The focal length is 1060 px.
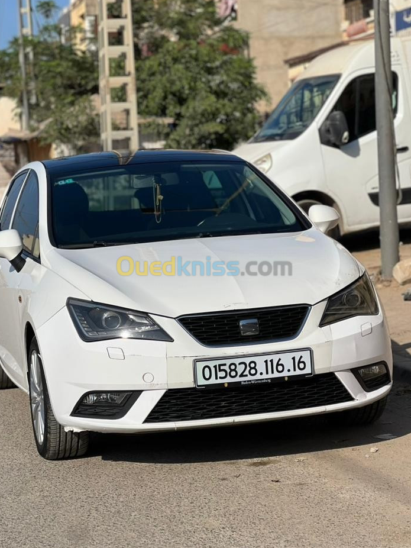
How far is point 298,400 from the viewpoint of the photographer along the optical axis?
5153 mm

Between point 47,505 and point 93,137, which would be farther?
point 93,137

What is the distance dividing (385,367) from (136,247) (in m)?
1.46

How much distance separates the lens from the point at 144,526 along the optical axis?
14.4 feet

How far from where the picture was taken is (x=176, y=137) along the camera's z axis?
32345 millimetres

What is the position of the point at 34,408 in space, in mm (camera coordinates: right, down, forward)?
(-928, 728, 5747)

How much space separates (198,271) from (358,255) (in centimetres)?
894

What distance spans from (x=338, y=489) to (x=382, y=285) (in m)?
6.28

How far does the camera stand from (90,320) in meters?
5.08

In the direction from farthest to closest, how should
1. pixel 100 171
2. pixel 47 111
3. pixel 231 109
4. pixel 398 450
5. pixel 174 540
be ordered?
pixel 47 111
pixel 231 109
pixel 100 171
pixel 398 450
pixel 174 540

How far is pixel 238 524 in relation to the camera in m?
4.34

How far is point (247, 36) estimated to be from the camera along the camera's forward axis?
120 ft

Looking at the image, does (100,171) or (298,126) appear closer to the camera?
(100,171)

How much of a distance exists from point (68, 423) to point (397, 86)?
9.51m

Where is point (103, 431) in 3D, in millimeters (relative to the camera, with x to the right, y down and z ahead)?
(-493, 759, 5115)

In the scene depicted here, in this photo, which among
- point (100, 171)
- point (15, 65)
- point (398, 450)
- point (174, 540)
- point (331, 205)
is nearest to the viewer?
point (174, 540)

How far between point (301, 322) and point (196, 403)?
64 centimetres

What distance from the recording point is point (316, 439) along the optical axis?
5.63 metres

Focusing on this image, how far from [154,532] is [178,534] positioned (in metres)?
0.10

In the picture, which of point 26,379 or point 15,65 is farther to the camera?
point 15,65

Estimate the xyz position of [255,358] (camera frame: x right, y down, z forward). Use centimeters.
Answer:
(23, 40, 498)

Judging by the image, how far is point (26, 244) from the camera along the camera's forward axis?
633cm

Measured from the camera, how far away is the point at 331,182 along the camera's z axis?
13243mm
